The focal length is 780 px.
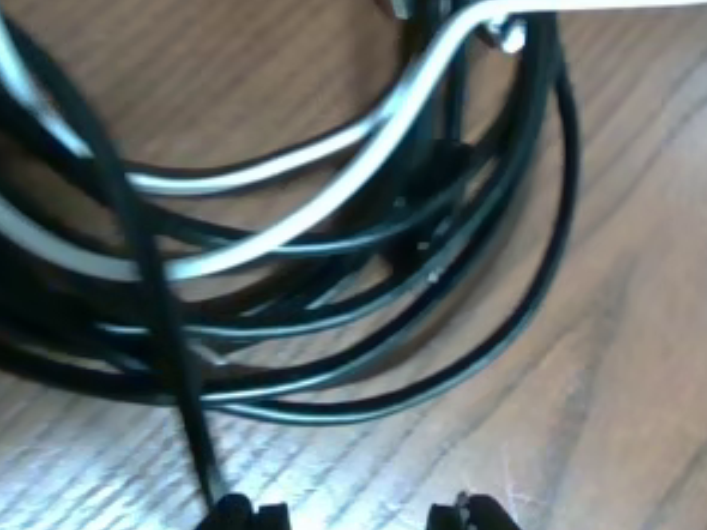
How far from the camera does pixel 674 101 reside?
0.22 metres

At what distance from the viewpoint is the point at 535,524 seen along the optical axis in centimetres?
19.2

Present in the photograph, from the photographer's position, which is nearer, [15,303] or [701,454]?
[15,303]

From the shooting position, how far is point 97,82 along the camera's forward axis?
141 millimetres

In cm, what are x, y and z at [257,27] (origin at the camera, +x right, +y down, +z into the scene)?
(-1.9, -4.8, 15.7)

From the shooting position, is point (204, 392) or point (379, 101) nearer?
point (204, 392)

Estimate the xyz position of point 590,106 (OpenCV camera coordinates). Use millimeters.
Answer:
(62, -41, 202)

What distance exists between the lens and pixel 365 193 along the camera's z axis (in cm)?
16.4

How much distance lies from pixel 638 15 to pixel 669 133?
3.4 centimetres

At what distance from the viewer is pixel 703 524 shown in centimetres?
22.4

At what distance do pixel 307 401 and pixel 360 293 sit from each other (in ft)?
0.08

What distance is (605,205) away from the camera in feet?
0.67

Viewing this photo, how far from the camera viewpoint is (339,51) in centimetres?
16.6

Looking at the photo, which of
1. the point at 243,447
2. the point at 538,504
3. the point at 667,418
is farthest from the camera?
the point at 667,418

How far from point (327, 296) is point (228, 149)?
3.5 cm

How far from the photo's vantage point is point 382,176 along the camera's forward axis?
164 mm

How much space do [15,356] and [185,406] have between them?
0.03 metres

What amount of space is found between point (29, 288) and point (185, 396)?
3.2 cm

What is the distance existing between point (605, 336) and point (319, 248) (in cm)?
9.3

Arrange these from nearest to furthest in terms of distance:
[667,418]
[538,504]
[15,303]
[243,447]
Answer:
[15,303] → [243,447] → [538,504] → [667,418]

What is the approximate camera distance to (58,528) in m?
0.14

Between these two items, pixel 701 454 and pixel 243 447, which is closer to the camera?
pixel 243 447

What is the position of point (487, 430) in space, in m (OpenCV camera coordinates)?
(0.032, 0.039, 0.185)
